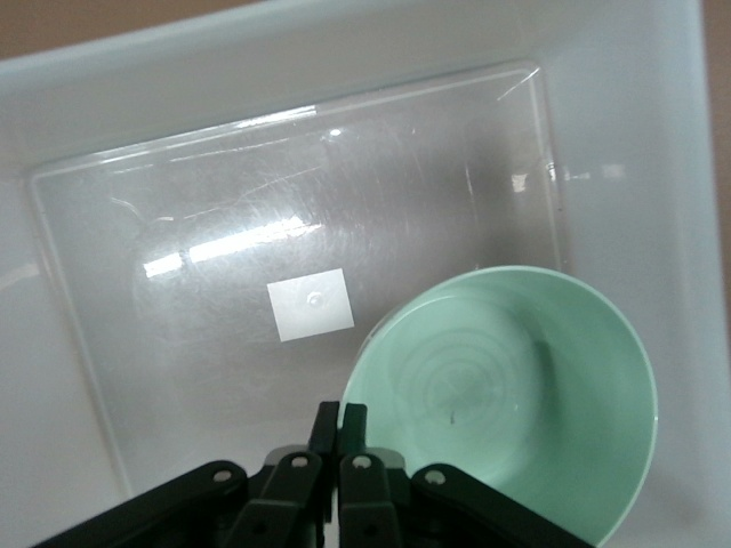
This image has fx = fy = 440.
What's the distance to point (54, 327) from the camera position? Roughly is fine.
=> 25 centimetres
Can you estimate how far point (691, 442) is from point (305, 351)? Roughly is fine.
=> 20 centimetres
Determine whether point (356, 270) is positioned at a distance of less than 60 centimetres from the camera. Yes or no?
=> Yes
